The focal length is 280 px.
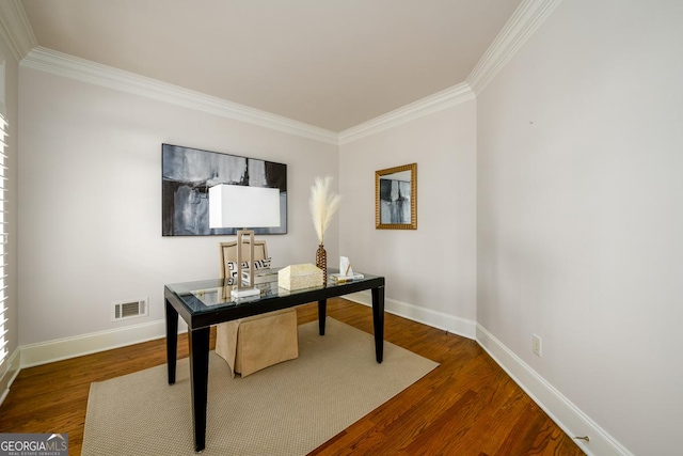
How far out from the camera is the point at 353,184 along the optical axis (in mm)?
4137

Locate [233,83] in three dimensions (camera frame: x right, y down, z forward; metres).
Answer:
(-1.10, -1.46, 2.79)

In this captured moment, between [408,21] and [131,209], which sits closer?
[408,21]

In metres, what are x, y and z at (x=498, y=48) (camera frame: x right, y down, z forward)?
(1.24, -1.41, 2.17)

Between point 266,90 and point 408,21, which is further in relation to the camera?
point 266,90

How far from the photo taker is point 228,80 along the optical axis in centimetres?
273

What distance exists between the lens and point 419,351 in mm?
2477

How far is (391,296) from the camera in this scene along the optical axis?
143 inches

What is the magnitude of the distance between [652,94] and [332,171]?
3500 millimetres

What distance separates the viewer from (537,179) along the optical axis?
1.83m

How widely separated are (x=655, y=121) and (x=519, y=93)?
110cm

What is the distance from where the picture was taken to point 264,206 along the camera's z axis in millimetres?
1604

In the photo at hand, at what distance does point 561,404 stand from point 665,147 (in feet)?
4.58

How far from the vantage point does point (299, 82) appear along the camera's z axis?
2.79 m

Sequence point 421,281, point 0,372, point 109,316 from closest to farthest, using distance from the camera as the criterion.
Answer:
point 0,372, point 109,316, point 421,281

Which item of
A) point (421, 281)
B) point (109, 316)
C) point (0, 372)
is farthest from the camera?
point (421, 281)

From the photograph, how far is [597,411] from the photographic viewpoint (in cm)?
134

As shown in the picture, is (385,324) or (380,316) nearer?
(380,316)

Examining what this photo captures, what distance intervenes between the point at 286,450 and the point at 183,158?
9.01 ft

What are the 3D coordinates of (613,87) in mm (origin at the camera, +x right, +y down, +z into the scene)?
(1257, -652, 1275)

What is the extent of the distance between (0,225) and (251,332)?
1.71 meters

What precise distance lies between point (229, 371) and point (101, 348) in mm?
1351

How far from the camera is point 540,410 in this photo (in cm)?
168
